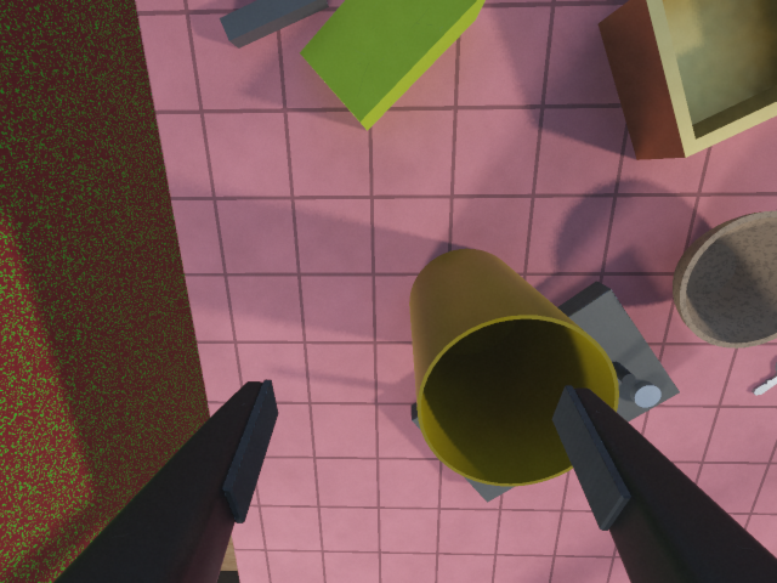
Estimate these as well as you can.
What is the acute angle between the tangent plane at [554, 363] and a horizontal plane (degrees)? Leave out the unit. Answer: 90
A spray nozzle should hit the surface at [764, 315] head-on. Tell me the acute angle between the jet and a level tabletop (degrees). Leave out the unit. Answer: 28
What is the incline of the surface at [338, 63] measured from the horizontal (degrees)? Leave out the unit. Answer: 37
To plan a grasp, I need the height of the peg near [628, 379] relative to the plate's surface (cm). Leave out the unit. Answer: 2
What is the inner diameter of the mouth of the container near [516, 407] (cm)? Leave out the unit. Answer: 8
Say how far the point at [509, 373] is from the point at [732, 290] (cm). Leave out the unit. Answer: 18
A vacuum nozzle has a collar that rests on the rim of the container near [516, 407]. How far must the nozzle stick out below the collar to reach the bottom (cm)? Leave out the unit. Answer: 13
